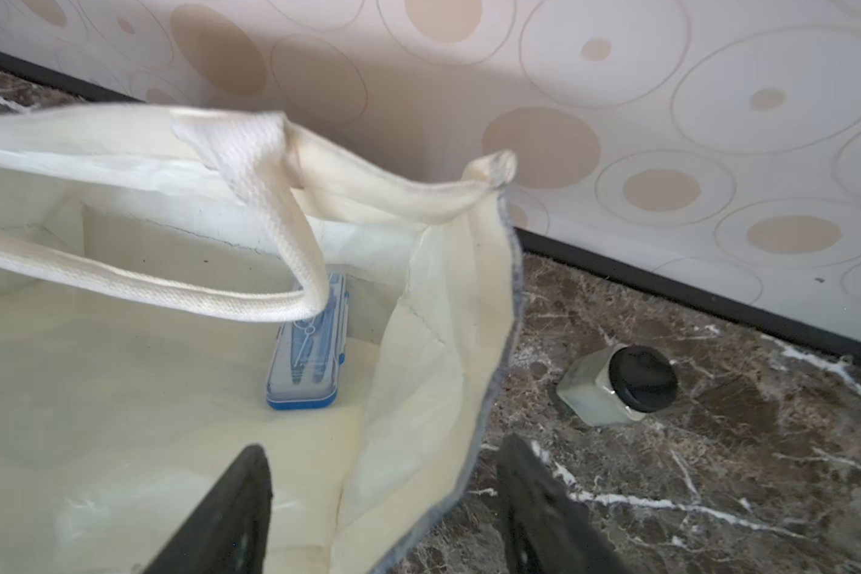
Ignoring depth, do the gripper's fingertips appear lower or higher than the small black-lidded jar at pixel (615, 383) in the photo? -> In the photo, the gripper's fingertips appear lower than the small black-lidded jar at pixel (615, 383).
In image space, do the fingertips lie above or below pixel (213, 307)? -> In the frame, the fingertips are below pixel (213, 307).
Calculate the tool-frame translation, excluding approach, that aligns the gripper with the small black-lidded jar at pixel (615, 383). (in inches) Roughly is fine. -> It's 7 in right and 5 in down.
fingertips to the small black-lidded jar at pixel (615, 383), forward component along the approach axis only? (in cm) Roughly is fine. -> It's 16 cm.
